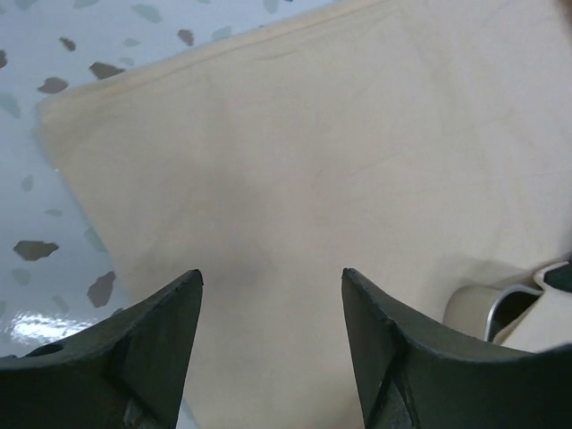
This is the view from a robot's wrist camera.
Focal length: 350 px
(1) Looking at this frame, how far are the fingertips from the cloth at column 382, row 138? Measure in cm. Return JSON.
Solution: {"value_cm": 16.2}
